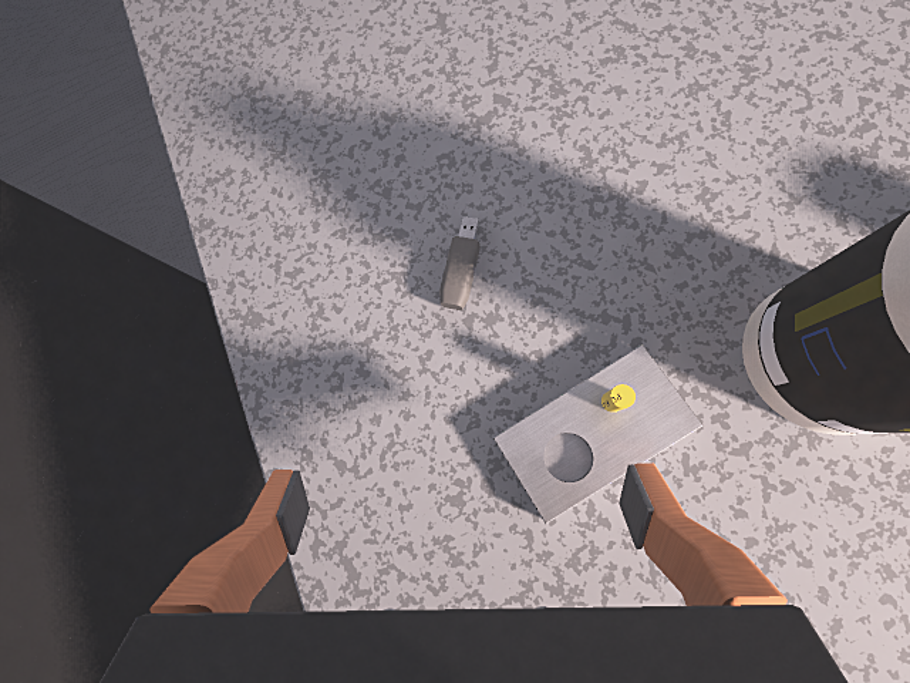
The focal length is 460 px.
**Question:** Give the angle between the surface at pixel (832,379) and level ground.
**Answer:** About 90 degrees.

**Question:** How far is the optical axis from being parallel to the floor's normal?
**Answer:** About 15 degrees.

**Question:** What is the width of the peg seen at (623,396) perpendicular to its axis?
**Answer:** About 0.9 cm.

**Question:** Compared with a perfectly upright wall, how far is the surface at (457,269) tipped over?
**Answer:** About 90 degrees.

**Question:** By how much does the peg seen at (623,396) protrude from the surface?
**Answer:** About 2.3 cm.

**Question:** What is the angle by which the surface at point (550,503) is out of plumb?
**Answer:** About 90 degrees.

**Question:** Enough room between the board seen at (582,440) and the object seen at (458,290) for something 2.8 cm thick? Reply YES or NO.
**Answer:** YES.

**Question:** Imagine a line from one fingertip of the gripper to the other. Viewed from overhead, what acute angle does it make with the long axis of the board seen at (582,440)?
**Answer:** About 30 degrees.

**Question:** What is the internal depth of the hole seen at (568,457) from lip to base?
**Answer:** About 0.7 cm.

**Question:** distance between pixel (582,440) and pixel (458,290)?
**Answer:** About 9.0 cm.

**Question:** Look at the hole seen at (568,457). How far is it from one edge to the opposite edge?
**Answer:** About 2.1 cm.

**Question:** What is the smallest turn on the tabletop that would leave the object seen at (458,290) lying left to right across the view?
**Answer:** About 77 degrees.

